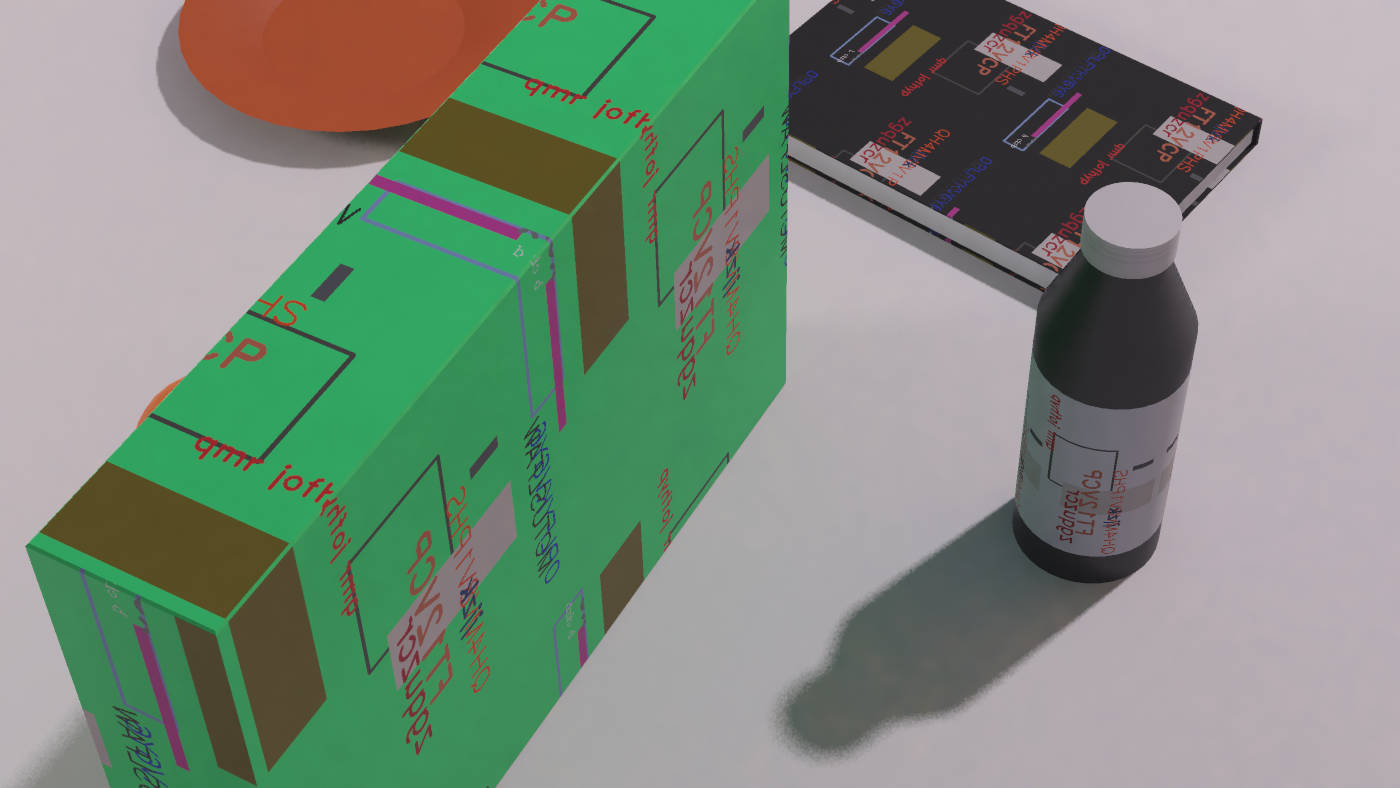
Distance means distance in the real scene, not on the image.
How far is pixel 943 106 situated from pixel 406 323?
0.391m

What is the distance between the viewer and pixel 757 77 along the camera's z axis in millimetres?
776

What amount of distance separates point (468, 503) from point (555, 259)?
0.242 ft

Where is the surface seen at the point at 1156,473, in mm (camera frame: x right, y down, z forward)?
(152, 26, 809)

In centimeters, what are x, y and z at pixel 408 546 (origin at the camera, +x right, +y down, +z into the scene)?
(-8.0, 4.2, 66.8)

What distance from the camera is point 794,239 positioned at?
3.159ft

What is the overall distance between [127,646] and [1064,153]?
485 millimetres

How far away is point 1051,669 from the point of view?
0.819 meters

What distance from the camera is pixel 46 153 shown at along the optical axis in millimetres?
1006

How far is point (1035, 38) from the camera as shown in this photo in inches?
40.23

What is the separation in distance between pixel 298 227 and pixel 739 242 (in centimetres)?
23.6

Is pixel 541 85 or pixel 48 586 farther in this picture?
pixel 541 85

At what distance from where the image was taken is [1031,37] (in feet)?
3.354

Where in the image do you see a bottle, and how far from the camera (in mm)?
(1106,392), 772 mm

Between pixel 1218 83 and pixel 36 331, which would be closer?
pixel 36 331

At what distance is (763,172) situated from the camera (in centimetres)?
81.1

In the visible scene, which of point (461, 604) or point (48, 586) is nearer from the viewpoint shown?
point (48, 586)

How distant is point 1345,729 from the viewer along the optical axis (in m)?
0.800
